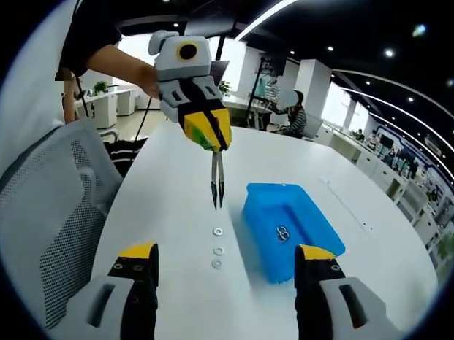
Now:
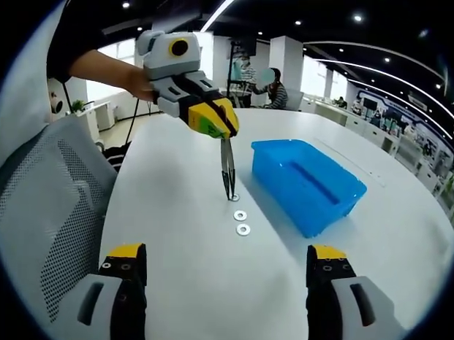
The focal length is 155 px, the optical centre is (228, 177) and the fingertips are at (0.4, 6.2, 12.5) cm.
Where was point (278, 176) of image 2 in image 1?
[264, 222]
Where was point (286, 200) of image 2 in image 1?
[263, 247]
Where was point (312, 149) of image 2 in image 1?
[305, 196]
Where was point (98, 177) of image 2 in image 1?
[104, 180]
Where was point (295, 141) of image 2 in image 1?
[291, 186]
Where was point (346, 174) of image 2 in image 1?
[330, 231]
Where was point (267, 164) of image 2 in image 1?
[257, 208]
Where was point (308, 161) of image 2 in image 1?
[299, 208]
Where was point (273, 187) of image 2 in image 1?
[255, 231]
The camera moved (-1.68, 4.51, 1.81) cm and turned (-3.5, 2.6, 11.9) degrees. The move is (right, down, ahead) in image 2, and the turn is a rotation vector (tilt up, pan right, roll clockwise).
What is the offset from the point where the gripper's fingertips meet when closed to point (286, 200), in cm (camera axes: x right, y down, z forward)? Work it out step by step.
Match in image 1: (263, 247)
Lens distortion: too large to triangulate
Depth ≈ 18.8 cm
Right of the camera ≈ 7.4 cm
Down from the camera ≈ 2.9 cm
From the fingertips = (right, down, depth) - fingertips = (7.4, 2.9, 18.8) - (0.4, 6.2, 12.5) = (7.0, -3.3, 6.3) cm
Between the fingers? no
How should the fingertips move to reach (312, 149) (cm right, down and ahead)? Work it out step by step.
Match in image 1: (305, 196)
Lens distortion: too large to triangulate
Depth ≈ 25.5 cm
Right of the camera ≈ 15.7 cm
Down from the camera ≈ -5.3 cm
From the fingertips = (right, down, depth) - fingertips = (15.7, -5.3, 25.5) - (0.4, 6.2, 12.5) = (15.3, -11.5, 13.0) cm
Between the fingers? no
